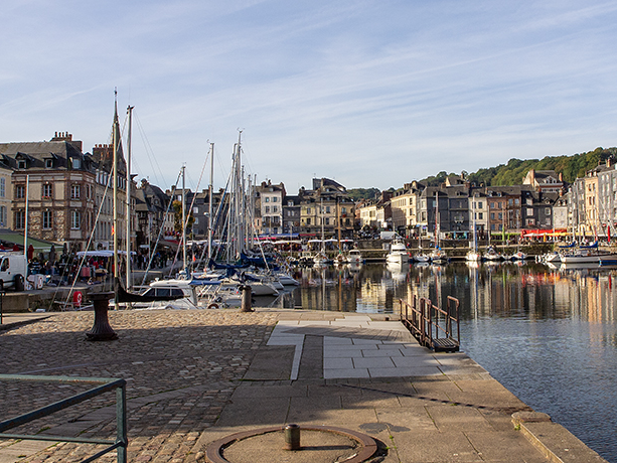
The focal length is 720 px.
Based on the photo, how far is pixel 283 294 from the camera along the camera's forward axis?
5452cm

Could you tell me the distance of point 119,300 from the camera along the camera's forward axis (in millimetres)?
31602

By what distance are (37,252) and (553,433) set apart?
60848 millimetres

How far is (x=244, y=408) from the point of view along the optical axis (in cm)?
1122

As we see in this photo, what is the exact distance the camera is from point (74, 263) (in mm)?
60249

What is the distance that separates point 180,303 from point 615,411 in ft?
75.9

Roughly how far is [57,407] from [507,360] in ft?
74.5

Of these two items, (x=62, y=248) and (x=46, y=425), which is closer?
(x=46, y=425)

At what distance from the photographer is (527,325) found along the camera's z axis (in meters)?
34.8

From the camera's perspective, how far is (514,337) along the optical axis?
30.8 metres

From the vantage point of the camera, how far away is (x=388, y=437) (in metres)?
9.30

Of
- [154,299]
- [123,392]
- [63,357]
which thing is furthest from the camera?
[154,299]

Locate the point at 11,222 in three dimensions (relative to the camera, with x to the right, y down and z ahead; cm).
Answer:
(-2543, -80, 6456)

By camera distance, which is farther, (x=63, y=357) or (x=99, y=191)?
(x=99, y=191)

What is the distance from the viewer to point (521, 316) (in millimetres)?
38780

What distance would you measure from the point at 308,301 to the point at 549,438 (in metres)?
44.7

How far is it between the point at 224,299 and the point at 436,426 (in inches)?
1229

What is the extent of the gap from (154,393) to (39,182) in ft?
199

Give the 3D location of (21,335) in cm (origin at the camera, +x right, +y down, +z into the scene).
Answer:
(-806, 293, 2131)

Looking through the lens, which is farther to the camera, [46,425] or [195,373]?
[195,373]

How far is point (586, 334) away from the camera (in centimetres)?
3082

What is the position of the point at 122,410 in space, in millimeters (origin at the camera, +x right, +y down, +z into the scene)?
(-1238, 1197, 5013)

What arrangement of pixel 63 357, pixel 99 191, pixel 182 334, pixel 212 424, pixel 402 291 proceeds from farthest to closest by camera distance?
pixel 99 191, pixel 402 291, pixel 182 334, pixel 63 357, pixel 212 424
